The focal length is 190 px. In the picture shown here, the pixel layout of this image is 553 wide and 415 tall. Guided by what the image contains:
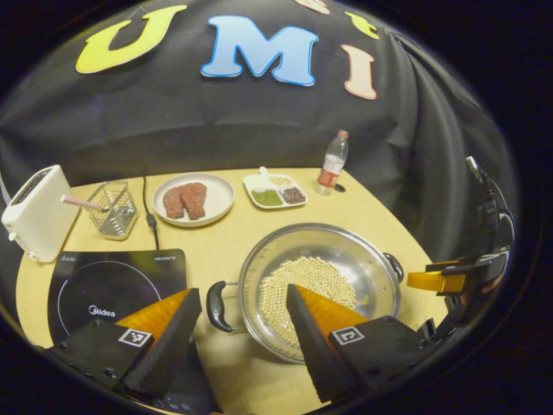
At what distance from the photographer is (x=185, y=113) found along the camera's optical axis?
0.411 metres

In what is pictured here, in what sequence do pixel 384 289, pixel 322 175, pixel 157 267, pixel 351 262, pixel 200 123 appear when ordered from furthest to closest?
pixel 322 175 > pixel 200 123 > pixel 351 262 > pixel 384 289 > pixel 157 267

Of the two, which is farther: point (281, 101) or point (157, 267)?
point (281, 101)

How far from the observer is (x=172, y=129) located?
0.426 metres

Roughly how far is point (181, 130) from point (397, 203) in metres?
1.086

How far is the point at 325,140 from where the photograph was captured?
25.43 inches

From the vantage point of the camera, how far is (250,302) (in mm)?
222

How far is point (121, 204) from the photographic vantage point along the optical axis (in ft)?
1.060

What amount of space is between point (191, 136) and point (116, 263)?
439 mm

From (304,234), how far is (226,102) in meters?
0.453

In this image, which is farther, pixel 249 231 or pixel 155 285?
pixel 249 231

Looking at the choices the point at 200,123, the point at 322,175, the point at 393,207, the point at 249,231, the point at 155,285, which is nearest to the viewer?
the point at 155,285

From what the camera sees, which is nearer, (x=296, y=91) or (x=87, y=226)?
(x=87, y=226)

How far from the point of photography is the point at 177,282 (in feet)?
0.716

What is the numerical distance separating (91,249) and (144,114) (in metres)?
0.433

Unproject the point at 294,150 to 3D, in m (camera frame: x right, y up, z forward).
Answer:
(0.070, 0.230, 0.636)

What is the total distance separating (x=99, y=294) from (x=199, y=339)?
0.574 ft

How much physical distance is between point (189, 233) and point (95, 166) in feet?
1.488

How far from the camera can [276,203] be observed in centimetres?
47.9

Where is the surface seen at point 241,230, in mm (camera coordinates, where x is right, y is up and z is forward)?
(-77, -57, 397)

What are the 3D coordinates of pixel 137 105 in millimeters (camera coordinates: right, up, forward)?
(-363, 331, 324)

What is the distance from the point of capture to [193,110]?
1.361 feet

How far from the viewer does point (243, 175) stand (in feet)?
1.914
